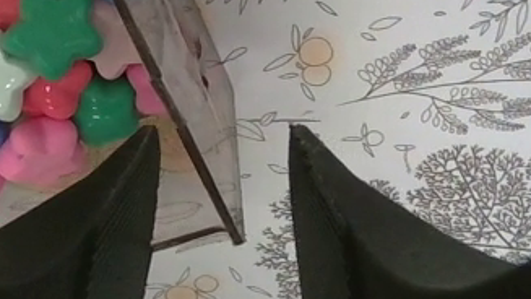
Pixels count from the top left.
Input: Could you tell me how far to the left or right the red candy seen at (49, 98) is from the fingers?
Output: Left by 1.8 in.
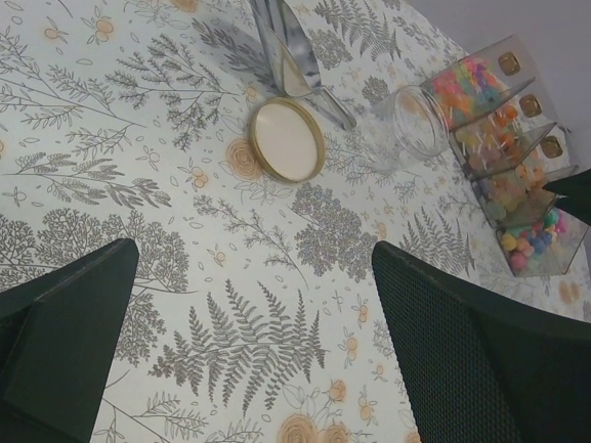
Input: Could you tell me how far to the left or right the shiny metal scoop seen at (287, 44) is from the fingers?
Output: Right by 1.1 in.
